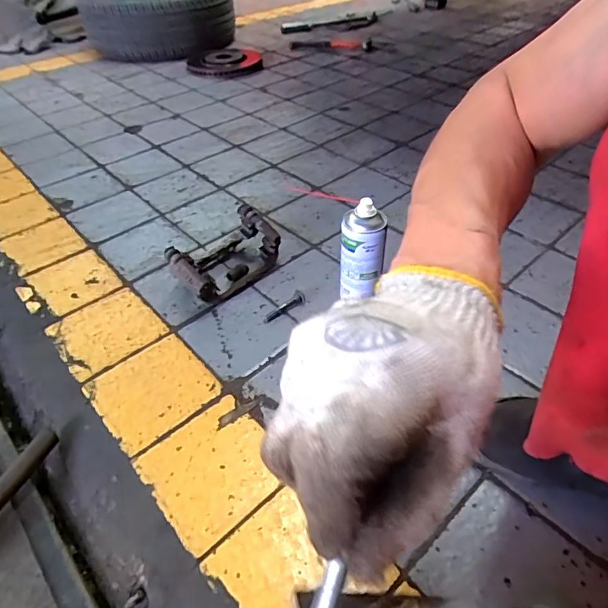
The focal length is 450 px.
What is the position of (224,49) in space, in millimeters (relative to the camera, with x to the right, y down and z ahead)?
(-305, -984, 1715)

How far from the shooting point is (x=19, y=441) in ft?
2.09

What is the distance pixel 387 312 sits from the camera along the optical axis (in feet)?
0.64

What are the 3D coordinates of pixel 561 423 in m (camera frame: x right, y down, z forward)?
(0.236, 0.110, 0.407)

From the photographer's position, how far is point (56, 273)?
82.6 centimetres

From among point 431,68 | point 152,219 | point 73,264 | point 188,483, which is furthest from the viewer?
point 431,68

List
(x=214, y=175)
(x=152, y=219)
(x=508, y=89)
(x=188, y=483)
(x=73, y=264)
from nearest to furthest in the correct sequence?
1. (x=508, y=89)
2. (x=188, y=483)
3. (x=73, y=264)
4. (x=152, y=219)
5. (x=214, y=175)

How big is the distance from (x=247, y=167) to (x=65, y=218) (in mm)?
427

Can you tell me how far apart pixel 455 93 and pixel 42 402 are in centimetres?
134.4

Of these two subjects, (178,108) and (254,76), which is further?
(254,76)

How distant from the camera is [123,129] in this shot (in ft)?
4.18

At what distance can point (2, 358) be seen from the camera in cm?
72.3

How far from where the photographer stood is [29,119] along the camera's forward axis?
4.479 ft

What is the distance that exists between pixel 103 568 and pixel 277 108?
1.23 m

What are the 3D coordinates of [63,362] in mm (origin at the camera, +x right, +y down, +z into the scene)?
(-360, 87, 673)

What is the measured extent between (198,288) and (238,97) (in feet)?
3.13

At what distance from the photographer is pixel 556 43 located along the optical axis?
0.29 meters

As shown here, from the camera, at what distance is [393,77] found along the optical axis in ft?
5.03

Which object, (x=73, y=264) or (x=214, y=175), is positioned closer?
(x=73, y=264)

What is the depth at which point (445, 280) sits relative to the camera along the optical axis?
234mm

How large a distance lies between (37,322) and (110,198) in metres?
0.38

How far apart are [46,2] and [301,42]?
3.881 ft
